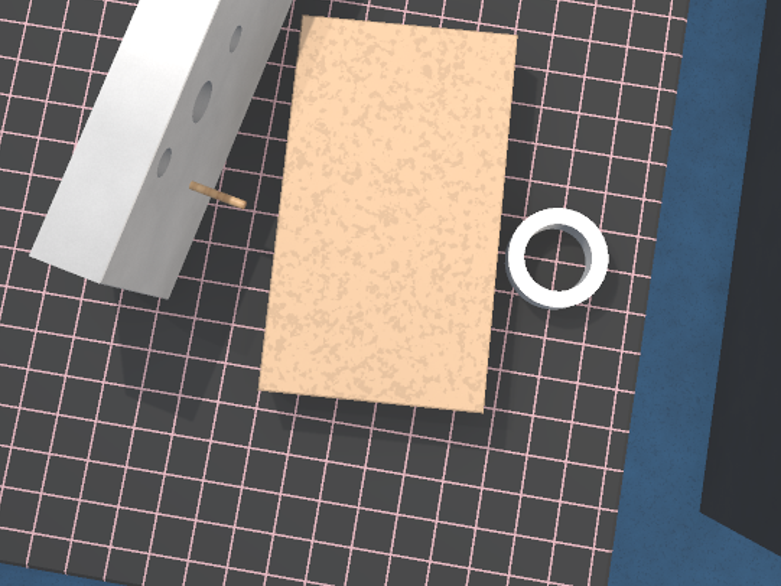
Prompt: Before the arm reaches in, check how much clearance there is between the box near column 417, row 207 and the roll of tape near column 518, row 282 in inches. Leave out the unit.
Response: 0.2

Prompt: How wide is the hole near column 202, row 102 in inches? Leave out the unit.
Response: 0.7

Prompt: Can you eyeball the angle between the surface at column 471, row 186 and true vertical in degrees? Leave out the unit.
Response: 90

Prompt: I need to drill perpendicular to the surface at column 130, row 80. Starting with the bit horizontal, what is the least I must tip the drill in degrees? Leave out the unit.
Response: 90

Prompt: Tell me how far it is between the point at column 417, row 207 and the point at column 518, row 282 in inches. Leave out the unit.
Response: 2.4

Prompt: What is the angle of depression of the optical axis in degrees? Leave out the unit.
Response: 86

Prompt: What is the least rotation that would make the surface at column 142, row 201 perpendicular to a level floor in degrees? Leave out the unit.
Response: 1

